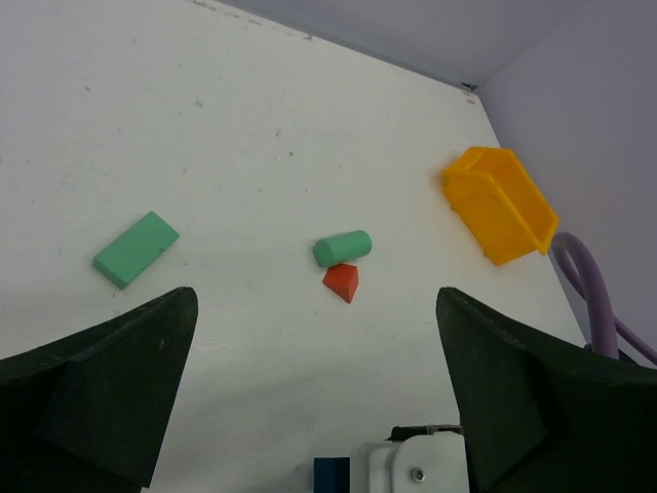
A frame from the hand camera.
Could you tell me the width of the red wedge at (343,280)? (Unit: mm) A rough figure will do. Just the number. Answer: 34
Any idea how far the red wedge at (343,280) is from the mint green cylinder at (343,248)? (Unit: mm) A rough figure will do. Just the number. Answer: 34
